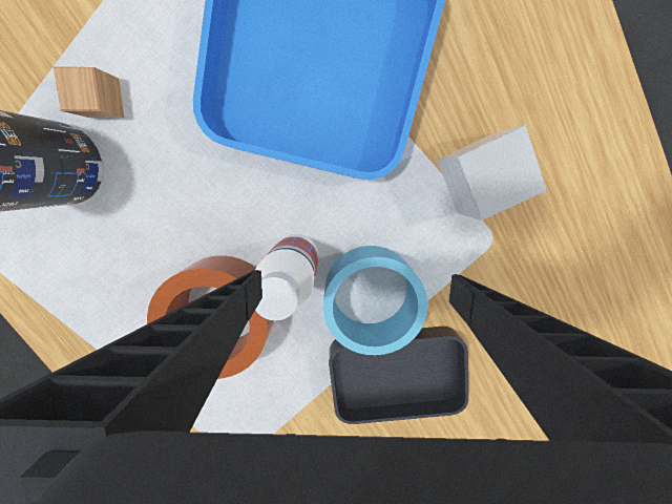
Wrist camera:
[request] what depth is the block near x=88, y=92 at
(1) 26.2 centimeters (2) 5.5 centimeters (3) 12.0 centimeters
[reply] (1) 26.2 centimeters
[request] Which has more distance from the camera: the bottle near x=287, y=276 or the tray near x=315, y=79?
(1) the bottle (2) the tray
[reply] (2) the tray
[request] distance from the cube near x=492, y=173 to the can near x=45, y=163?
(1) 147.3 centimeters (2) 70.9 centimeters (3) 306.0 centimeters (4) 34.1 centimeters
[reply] (4) 34.1 centimeters
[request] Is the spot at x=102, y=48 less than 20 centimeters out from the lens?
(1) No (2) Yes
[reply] (1) No
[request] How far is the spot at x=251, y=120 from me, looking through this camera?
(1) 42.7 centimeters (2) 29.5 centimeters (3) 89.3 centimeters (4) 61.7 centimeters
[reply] (2) 29.5 centimeters
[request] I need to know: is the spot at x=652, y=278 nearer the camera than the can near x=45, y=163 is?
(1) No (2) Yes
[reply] (1) No
